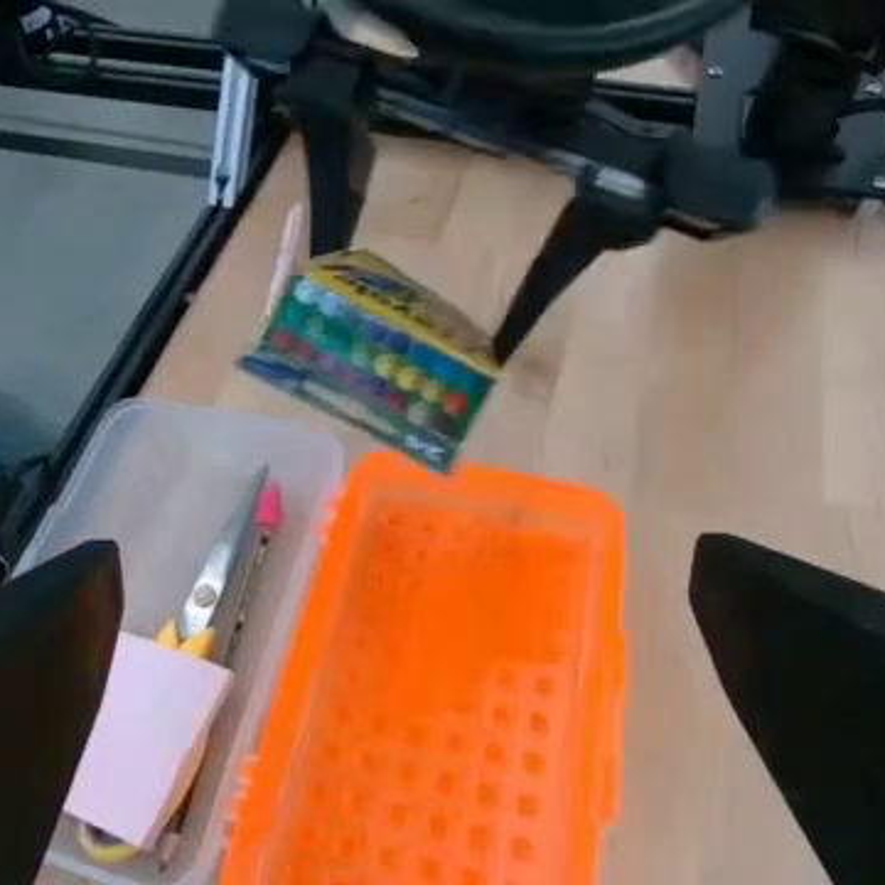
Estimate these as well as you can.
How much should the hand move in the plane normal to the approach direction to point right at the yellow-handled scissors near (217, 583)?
Move 7.6 cm to the left and 15.0 cm down.
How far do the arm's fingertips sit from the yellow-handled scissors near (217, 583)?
That's about 30.4 cm.
